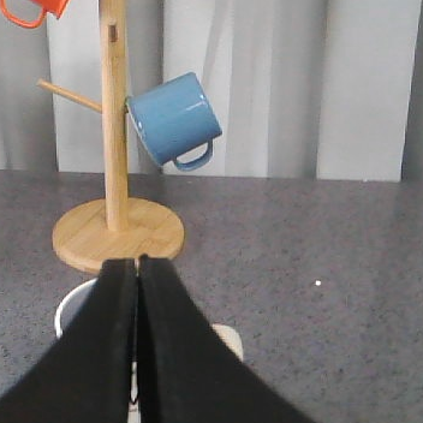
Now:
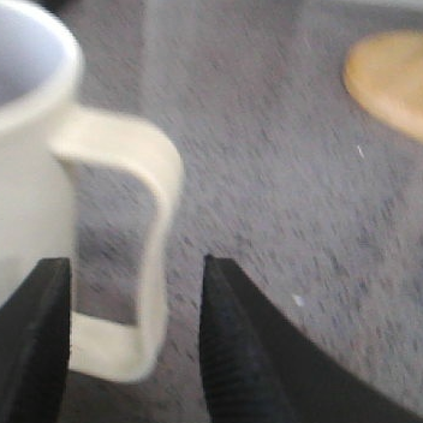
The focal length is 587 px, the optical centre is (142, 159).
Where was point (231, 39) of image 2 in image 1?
out of view
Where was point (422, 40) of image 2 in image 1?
[102, 204]
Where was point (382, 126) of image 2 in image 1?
[63, 266]
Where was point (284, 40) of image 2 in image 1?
[27, 214]
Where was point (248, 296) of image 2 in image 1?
on the gripper
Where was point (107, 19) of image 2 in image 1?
out of view
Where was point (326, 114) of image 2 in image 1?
[34, 264]
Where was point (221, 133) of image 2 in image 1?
out of view
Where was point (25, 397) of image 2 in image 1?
on the gripper
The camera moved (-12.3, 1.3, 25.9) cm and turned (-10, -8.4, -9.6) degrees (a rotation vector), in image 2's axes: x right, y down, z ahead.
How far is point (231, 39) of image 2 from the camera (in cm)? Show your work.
Same point in image 1: out of view, so can't triangulate
Depth ≈ 39.0 cm
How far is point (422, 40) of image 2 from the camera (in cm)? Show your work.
Same point in image 1: (102, 204)
Lens distortion: small
With the camera's turn undone = (102, 204) rotated by (10, 8.4, 9.6) degrees = (190, 101)
Parallax in x = 190 − 422 = -232 px
Pixels from centre = 190 − 142 = 48 px
Depth = (focal length × move right − pixels from centre × move ahead) / parallax = (587 × (-12.3) − 48 × 25.9) / (-232) = (-7220.1 − 1243.2) / (-232) = -8463.3 / (-232) = 36.5 cm
